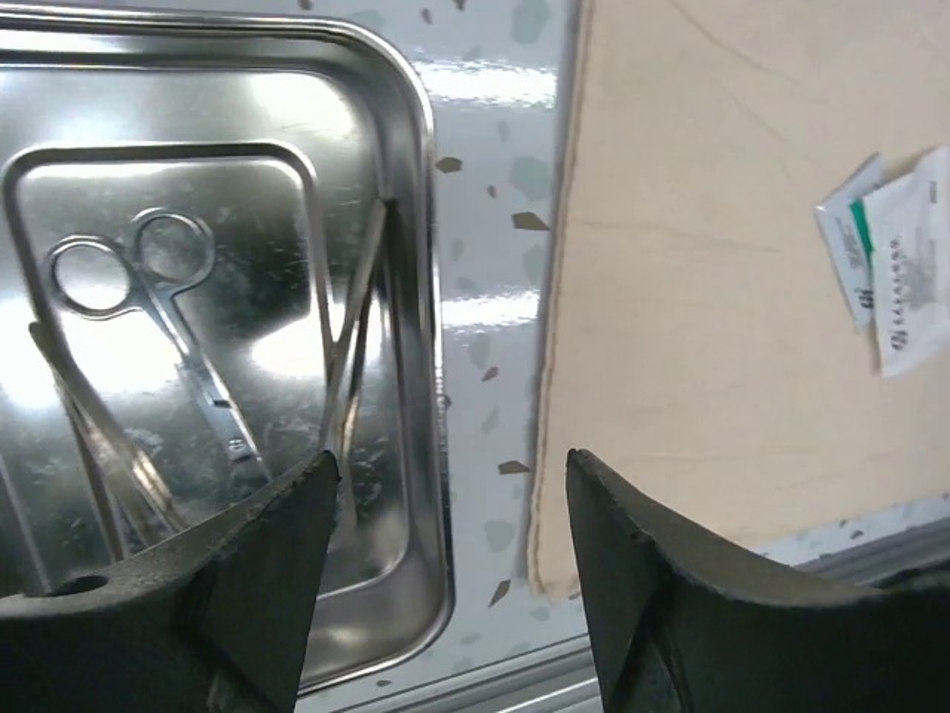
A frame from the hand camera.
The scissors near column 153, row 290 are located 5.1 inches from the end effector's fingertips.
The along-axis distance from the fingertips to the beige cloth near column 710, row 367 works out to 4.8 inches.
As far as I can tell, the packet near column 906, row 214 is 12.4 inches from the camera.
To center on the packet near column 906, row 214, the arm must translate right.
The lateral correction needed for the beige cloth is to the right.
